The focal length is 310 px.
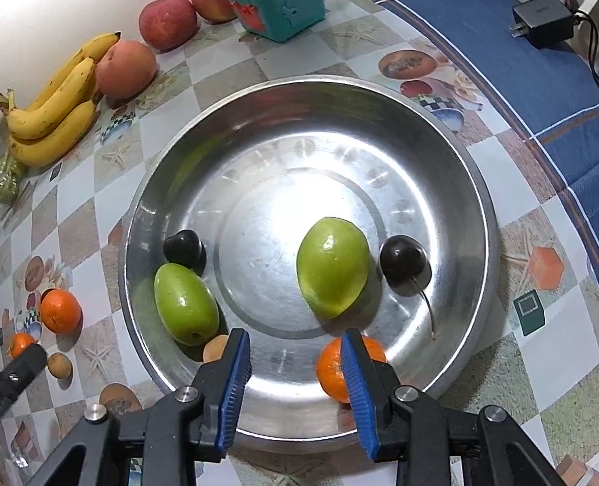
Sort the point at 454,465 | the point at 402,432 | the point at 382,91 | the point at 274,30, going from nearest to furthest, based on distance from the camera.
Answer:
the point at 402,432 < the point at 454,465 < the point at 382,91 < the point at 274,30

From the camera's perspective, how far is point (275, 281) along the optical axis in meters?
0.19

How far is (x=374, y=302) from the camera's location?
0.17 m

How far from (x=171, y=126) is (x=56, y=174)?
18.9 cm

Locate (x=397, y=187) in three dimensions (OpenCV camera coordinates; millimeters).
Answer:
(64, -37, 190)

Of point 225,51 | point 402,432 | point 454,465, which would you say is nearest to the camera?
point 402,432

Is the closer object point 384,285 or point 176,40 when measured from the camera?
point 384,285

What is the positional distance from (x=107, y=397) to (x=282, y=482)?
158mm

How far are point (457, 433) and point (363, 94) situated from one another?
0.19 metres

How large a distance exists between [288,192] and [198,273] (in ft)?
0.28

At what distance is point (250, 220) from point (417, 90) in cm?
16.6

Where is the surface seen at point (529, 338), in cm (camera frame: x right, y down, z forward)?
(14.4, 5.7, 14.3)

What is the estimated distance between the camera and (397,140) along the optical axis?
18.6 cm

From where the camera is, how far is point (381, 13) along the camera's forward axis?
24.6 cm

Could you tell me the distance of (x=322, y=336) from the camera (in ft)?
0.58

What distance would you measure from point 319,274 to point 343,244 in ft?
0.06

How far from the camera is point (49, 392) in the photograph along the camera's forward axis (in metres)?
0.21

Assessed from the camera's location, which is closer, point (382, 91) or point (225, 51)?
point (382, 91)

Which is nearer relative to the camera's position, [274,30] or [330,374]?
[330,374]

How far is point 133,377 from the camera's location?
0.19m

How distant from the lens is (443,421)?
0.195ft

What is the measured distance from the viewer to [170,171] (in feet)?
0.68

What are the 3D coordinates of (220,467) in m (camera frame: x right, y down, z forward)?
(-0.054, 0.152, 0.161)
